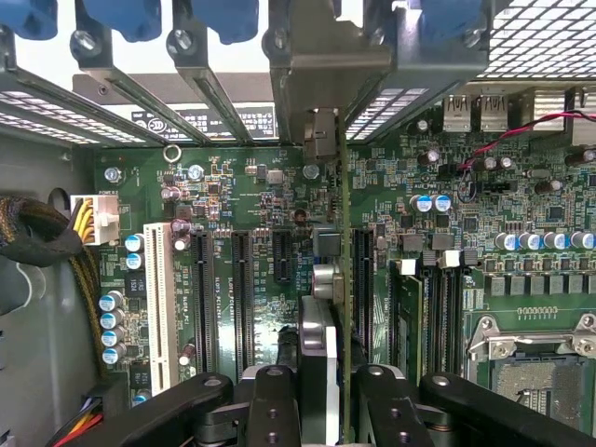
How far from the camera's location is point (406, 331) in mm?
179

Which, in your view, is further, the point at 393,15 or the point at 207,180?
the point at 207,180

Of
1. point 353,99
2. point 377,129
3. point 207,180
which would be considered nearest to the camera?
point 353,99

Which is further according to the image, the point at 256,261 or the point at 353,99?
the point at 256,261

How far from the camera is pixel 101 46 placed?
7.7 centimetres

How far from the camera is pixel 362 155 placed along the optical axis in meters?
0.19

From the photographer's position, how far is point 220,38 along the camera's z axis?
73 millimetres

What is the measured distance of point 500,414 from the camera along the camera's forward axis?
8.3cm

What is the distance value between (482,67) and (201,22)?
60mm

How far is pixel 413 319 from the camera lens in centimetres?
17.1

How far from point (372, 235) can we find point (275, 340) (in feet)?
0.24

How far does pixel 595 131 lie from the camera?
6.30 inches

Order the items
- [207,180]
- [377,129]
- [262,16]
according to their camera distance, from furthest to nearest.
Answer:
[207,180] > [377,129] > [262,16]

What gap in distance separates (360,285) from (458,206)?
0.07 m

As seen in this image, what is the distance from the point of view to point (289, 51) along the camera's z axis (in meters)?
0.08

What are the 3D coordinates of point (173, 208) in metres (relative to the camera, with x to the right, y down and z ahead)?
(-0.063, -0.010, 0.187)

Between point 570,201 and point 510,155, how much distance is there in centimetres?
4.1

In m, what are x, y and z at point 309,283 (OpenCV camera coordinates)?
(0.006, 0.029, 0.191)

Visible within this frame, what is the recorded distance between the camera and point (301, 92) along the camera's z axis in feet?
0.33

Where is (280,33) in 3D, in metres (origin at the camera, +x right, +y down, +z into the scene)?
(-0.003, -0.040, 0.076)

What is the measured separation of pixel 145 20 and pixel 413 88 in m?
0.06

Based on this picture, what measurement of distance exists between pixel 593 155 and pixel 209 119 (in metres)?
0.19

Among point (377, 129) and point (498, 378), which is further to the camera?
point (498, 378)
